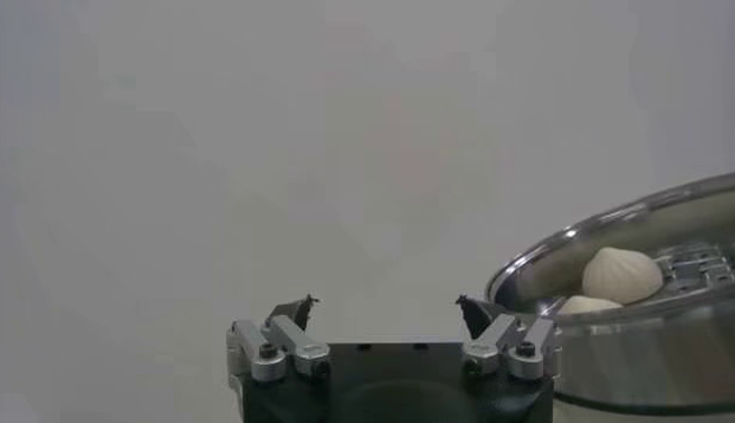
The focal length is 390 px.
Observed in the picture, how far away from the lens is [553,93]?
2.148ft

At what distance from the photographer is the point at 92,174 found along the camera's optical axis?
1.900 ft

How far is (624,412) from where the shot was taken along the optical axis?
0.898ft

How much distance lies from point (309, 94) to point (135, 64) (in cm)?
26.7

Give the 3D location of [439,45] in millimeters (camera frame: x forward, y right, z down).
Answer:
(641, 119, -272)

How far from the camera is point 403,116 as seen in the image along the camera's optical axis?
63.4 centimetres

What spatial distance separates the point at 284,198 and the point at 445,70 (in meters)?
0.335

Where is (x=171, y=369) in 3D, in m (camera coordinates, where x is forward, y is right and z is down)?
(0.589, -0.302, 0.241)

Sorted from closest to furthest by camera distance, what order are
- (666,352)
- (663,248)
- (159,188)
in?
1. (666,352)
2. (663,248)
3. (159,188)

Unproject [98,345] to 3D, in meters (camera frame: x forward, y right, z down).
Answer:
(0.576, -0.404, 0.201)

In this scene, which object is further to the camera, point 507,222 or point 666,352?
point 507,222

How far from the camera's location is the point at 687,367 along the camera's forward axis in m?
0.246

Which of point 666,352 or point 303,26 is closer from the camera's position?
point 666,352

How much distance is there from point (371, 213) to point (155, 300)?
356 millimetres

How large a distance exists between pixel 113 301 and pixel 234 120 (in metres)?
0.331

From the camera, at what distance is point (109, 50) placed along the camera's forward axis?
0.587 meters

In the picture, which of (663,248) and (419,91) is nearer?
(663,248)

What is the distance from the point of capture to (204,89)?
1.977 feet

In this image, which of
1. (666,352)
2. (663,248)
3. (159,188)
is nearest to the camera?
(666,352)

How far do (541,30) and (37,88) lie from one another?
798mm

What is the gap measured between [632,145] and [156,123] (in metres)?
0.780

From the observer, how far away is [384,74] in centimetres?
63.3

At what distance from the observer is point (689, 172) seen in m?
0.669
